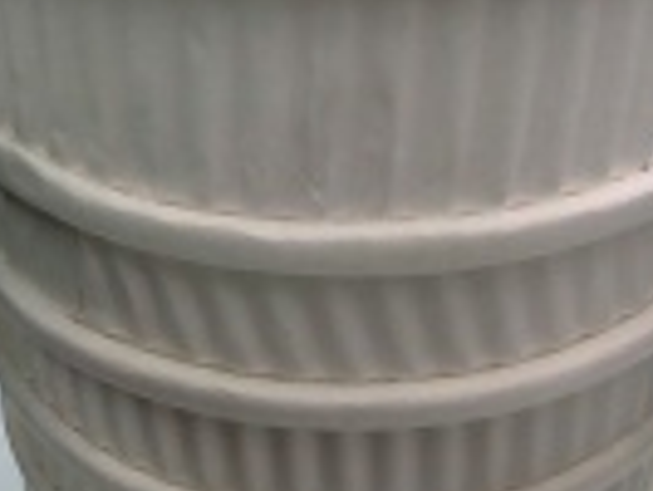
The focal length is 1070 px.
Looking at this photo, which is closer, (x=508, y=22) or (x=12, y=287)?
(x=508, y=22)

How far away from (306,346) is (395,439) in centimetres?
1.1

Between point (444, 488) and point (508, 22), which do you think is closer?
point (508, 22)

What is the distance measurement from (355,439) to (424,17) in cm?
3.3

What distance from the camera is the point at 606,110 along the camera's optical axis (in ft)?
0.225

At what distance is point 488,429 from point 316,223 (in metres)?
0.023

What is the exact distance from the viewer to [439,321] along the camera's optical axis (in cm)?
7.4

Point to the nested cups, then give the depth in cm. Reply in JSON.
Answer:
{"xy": [355, 130], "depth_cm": 6.5}

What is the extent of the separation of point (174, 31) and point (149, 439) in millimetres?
36

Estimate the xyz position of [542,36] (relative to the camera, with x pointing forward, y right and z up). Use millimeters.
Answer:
(63, 13, 13)

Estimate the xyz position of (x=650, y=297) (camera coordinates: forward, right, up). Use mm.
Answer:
(81, 24, -4)

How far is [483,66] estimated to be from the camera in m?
0.064

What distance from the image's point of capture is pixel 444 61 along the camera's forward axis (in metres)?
0.063

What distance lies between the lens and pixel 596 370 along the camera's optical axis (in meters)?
0.080

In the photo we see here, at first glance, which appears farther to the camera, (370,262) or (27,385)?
(27,385)

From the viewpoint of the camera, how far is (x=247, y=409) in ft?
0.254

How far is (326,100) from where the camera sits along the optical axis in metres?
0.064

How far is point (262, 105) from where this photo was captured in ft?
0.211
